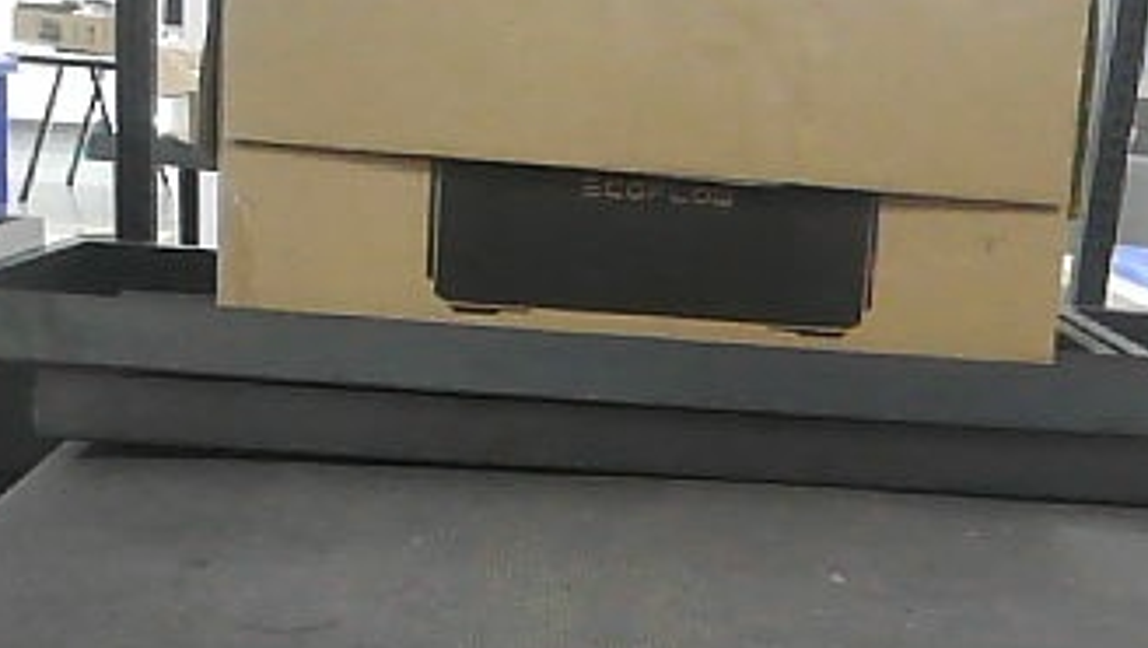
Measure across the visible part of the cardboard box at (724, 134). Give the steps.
Physical span ~ 45.4 cm
Opposite edges: (222, 97), (1077, 161)
Span in the image = sqrt((1077 - 222)**2 + (161 - 97)**2) = 857 px
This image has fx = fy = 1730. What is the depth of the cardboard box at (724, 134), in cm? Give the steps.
Distance from the camera = focal length * physical span / span in the image = 1730 * 45.4 / 857 = 91.6 cm
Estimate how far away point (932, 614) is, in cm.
75.4
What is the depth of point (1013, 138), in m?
0.93
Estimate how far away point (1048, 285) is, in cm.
95.3
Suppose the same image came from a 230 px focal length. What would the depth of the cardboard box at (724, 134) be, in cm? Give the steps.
Distance from the camera = focal length * physical span / span in the image = 230 * 45.4 / 857 = 12.2 cm
